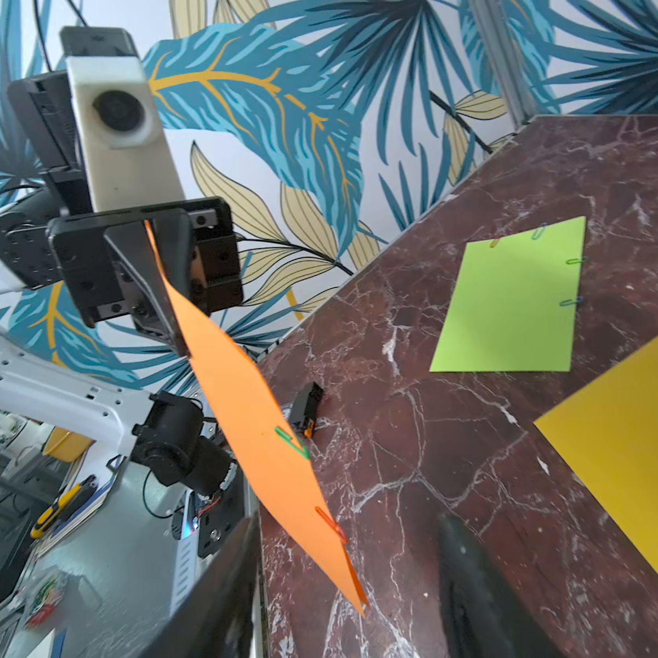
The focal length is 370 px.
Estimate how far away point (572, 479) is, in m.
0.288
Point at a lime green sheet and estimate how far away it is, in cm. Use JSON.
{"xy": [506, 308], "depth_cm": 43.3}
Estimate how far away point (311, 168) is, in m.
0.690
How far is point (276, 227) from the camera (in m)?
0.720
